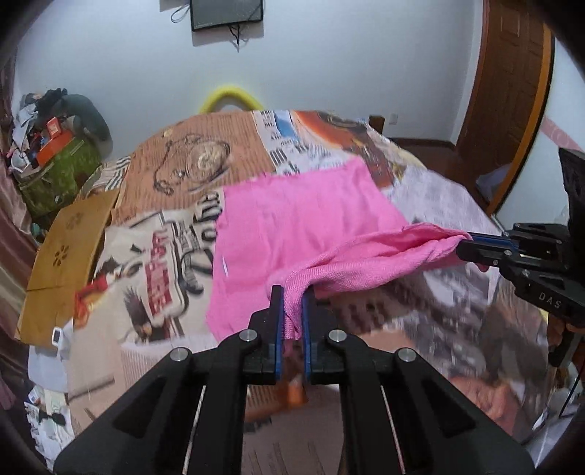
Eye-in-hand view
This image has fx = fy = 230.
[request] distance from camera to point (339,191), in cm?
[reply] 34.4 centimetres
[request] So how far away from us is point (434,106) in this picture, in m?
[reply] 1.483 metres
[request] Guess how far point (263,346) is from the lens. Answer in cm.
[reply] 7.6 centimetres
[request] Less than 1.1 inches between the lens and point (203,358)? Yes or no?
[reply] No
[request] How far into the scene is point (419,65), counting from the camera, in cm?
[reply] 116.8 centimetres
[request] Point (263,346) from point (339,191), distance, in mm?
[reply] 301 millimetres
